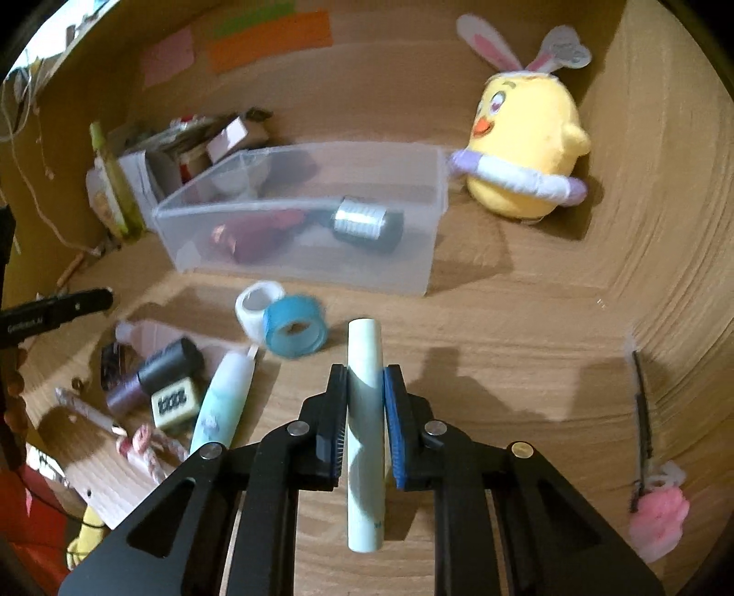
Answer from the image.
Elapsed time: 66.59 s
Prompt: i need the depth for the point at (x=261, y=363)
Response: Roughly 7.0 inches from the viewpoint.

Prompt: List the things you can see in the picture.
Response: Plush toy, clear plastic bin, two tape rolls, bottles, pale green stick, pink fluffy item, sticky notes, black gripper

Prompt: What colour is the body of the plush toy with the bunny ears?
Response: Yellow

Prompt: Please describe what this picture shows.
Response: A black two-fingered gripper is at a pale green stick over a wooden surface, with a clear plastic bin, tape rolls, assorted small items and a plush toy around it.

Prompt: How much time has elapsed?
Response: The elapsed time is 66.59 seconds.

Prompt: Tell which is farther away: the point at (x=407, y=91) or the blue tape roll located at (x=292, y=333).
Response: The point at (x=407, y=91), I'd say.

Prompt: In this photo, does the spot located at (x=505, y=344) lie less than 10 inches from the point the shot was taken from? Write 1 for yes and 0 for no.
Response: 1

